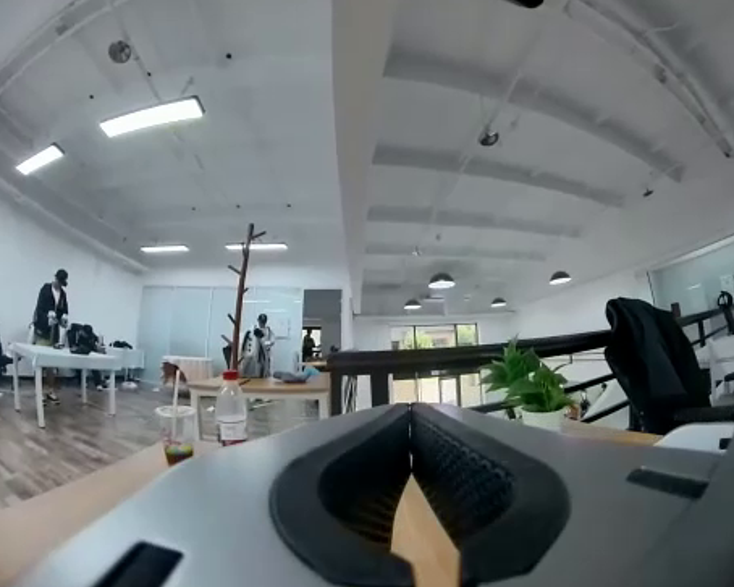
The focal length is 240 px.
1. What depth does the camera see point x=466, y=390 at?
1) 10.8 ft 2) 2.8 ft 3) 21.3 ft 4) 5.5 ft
3) 21.3 ft
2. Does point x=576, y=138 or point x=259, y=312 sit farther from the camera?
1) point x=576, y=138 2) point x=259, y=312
2) point x=259, y=312
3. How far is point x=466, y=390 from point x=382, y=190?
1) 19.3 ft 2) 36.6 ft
1) 19.3 ft
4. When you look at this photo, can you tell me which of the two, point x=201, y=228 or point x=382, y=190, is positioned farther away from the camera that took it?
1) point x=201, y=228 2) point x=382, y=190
1) point x=201, y=228
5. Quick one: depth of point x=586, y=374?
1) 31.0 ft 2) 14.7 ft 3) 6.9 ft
2) 14.7 ft
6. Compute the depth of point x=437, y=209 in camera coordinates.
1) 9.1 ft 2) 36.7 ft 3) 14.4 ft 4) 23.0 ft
3) 14.4 ft
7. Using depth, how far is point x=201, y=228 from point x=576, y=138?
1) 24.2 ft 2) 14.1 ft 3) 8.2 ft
1) 24.2 ft
